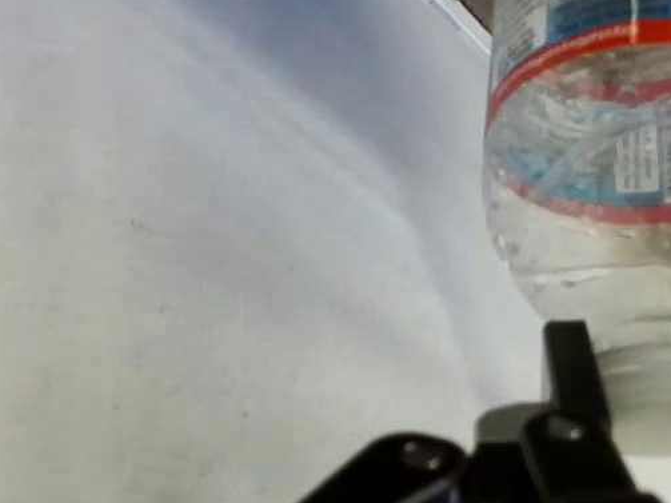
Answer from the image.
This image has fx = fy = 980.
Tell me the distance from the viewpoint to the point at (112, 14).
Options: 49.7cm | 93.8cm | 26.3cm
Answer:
49.7cm
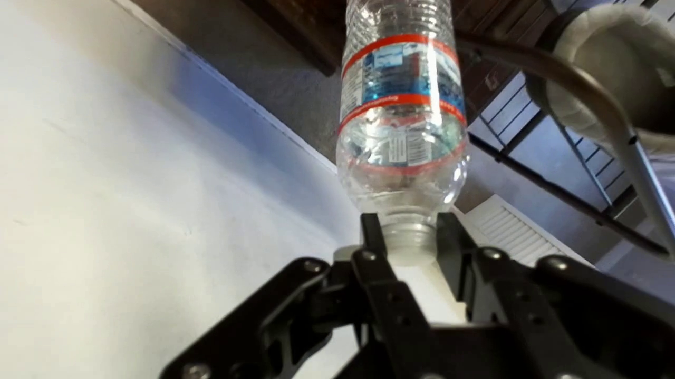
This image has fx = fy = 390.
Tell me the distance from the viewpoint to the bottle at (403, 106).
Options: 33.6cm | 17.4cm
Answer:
17.4cm
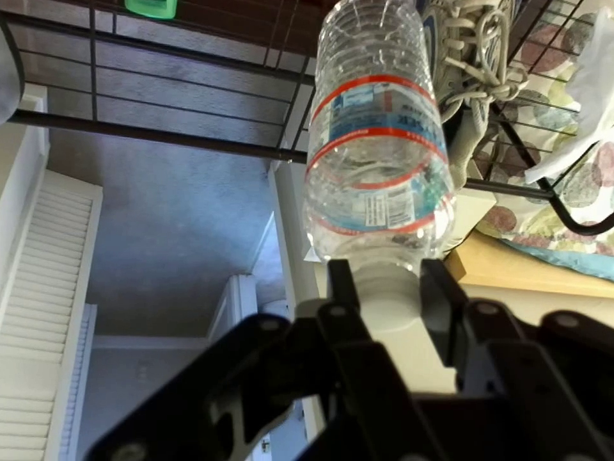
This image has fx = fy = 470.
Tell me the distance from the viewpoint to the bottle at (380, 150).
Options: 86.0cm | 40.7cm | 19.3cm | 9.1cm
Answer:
19.3cm
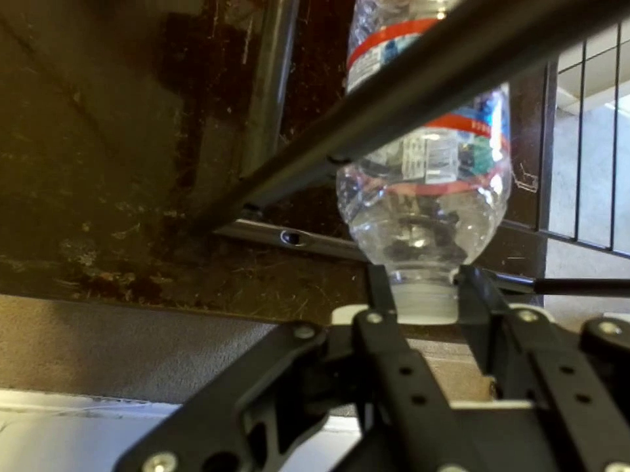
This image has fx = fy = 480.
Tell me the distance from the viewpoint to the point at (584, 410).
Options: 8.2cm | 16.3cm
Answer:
8.2cm
